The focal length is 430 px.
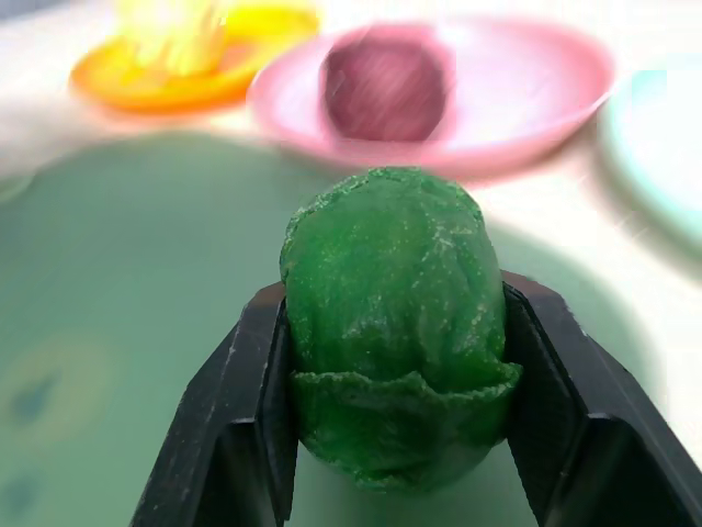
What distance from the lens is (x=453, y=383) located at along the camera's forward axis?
63 millimetres

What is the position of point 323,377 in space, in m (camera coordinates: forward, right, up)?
(0.064, -0.003, -0.017)

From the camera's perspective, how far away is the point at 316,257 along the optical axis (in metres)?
0.07

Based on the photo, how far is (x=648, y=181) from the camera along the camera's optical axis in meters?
0.16

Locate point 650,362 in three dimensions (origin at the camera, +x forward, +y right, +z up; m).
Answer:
(0.124, 0.088, -0.029)

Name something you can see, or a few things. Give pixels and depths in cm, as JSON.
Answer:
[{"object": "dark green bumpy ball", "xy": [391, 331], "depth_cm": 6.2}]

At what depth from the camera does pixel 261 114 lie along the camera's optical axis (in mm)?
221

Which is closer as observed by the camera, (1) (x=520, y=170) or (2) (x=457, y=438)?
(2) (x=457, y=438)

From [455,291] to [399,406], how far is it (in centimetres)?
1.9

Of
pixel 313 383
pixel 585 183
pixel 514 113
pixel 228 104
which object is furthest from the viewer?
pixel 228 104

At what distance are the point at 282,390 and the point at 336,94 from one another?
155 mm

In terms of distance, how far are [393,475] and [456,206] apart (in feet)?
0.15

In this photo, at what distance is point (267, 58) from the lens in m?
0.33

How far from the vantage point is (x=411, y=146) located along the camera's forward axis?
0.20 m

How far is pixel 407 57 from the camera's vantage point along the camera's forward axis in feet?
0.58

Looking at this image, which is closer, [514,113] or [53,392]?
[53,392]

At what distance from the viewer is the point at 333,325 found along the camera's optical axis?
0.07 m
